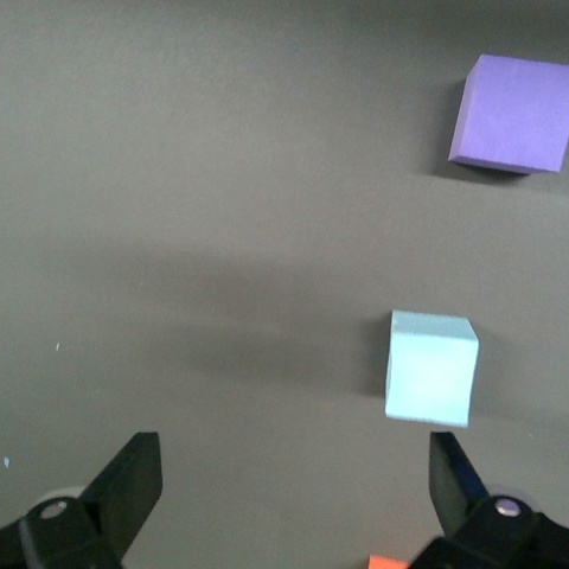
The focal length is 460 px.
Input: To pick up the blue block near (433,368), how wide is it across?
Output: about 5.9 cm
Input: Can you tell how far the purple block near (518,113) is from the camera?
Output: about 27.9 cm
